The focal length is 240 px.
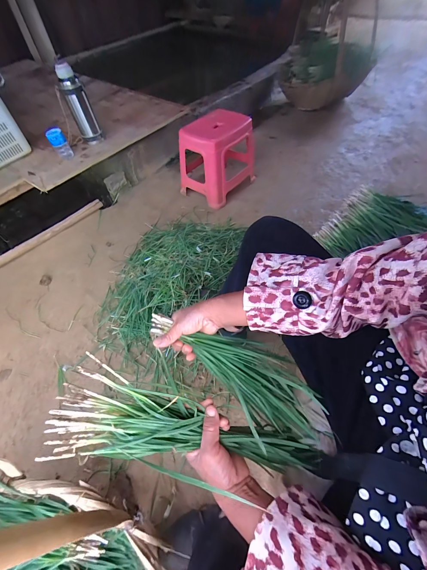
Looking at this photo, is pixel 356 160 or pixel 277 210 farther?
pixel 356 160

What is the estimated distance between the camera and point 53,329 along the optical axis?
86.9 centimetres

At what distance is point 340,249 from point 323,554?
0.755 m

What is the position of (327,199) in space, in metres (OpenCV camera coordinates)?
(0.592, -0.443, 1.260)

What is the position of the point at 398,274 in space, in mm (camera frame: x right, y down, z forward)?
(202, -12, 266)

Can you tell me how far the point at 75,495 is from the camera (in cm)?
47.8

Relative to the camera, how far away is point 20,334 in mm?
857

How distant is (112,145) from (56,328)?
936 mm

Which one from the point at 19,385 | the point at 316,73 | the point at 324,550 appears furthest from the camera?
the point at 316,73

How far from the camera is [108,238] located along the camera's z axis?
3.741 ft

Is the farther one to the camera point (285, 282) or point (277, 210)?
point (277, 210)

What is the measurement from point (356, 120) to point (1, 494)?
100.94 inches

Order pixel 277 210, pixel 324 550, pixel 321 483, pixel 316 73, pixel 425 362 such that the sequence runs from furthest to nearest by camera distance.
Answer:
1. pixel 316 73
2. pixel 277 210
3. pixel 321 483
4. pixel 425 362
5. pixel 324 550

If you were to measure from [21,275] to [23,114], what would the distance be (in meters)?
1.166

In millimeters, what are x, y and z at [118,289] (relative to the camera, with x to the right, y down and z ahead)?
(-376, 16, 959)

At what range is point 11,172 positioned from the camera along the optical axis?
1.078 metres

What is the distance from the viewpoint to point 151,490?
0.615 m

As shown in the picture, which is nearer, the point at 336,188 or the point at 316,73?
the point at 336,188

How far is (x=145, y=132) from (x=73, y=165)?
1.360 ft

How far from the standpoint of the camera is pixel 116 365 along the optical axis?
2.669 feet

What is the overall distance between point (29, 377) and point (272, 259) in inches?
33.76

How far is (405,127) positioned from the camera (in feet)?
5.273

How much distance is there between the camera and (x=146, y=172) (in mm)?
1477
